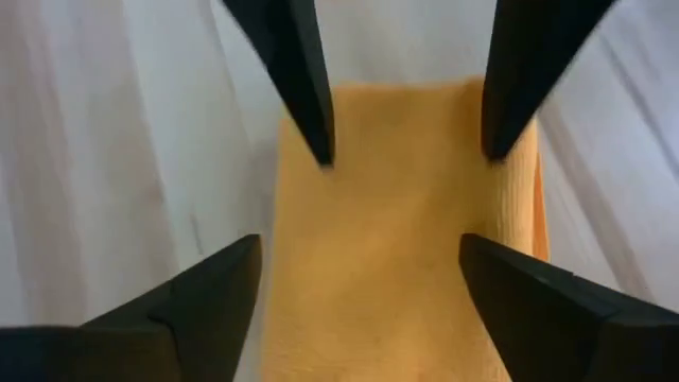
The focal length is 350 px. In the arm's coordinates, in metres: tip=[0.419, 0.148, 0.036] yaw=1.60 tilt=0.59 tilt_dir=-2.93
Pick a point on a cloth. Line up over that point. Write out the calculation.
Cloth: at (373, 319)
Spot straight below the gripper: (371, 248)
Offset right in the picture: about 0.000 m
Offset up in the picture: about -0.023 m
Picture right, in the arm's axes = (cos(yaw), sin(yaw)) = (cos(1.60), sin(1.60)) = (-0.029, 1.000)
Picture up, in the arm's axes = (-sin(yaw), cos(yaw)) = (-1.000, -0.029)
Move = offset right * picture right + offset up * picture up = 0.000 * (-0.029, 1.000) + (-0.023) * (-1.000, -0.029) = (0.023, 0.001) m
Target = tip + move = (0.419, 0.148) + (0.023, 0.001) = (0.442, 0.149) m
Length of the move = sqrt(0.023^2 + 0.001^2) = 0.023 m
Lined up to begin with (within 0.02 m)? 0.023 >= 0.02, so no
